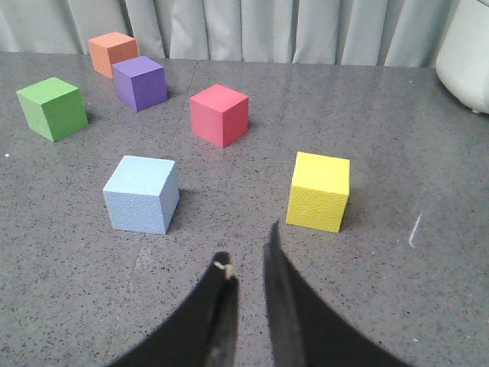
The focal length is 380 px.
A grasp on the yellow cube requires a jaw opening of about 2.3 inches.
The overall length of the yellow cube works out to 3.2 inches.
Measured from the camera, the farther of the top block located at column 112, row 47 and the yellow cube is the top block.
